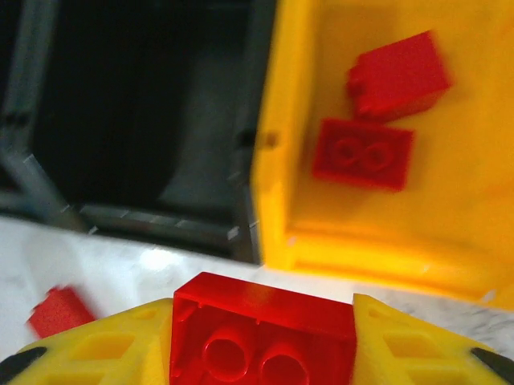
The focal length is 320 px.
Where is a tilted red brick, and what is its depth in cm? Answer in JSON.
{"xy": [397, 76], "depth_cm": 15.7}
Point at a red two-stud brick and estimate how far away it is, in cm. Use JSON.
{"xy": [264, 332], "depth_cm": 8.2}
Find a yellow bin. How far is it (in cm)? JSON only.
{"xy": [482, 201], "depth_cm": 17.2}
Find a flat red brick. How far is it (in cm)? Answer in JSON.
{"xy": [363, 153], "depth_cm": 16.8}
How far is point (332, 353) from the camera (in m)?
0.077
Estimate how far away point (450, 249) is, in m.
0.173
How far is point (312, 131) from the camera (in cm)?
19.1
